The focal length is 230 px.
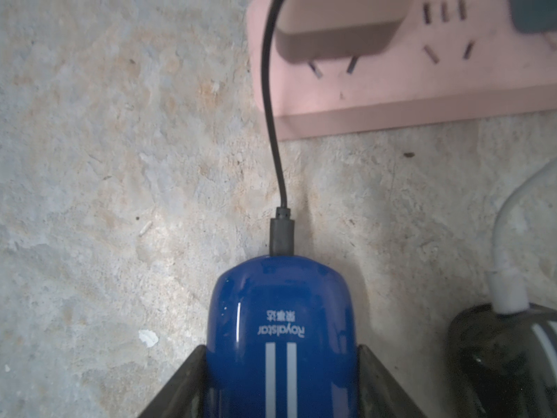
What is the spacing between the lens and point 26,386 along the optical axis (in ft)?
0.340

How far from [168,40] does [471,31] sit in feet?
0.426

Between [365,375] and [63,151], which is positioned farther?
[63,151]

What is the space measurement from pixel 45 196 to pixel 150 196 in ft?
0.166

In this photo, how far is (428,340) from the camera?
10.4 centimetres

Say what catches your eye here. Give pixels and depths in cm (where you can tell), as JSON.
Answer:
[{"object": "plug", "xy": [281, 235], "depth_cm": 9.2}, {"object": "black cable", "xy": [269, 126]}, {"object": "electric shaver", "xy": [281, 326], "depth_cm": 7.2}]

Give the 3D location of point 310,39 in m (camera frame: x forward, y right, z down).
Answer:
(0.078, 0.010, -0.051)

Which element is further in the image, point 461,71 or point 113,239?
point 113,239

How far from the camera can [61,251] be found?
4.34 inches

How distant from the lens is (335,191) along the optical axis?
0.112m

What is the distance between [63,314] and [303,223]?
0.119 m

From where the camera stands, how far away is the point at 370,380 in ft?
0.220

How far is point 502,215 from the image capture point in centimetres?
11.0

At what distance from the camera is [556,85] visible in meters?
0.091

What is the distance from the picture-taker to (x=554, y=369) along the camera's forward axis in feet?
0.242

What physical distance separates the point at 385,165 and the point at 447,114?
31 mm

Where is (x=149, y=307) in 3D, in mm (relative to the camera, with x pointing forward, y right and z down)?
(107, -60, 43)

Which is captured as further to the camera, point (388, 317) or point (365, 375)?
point (388, 317)
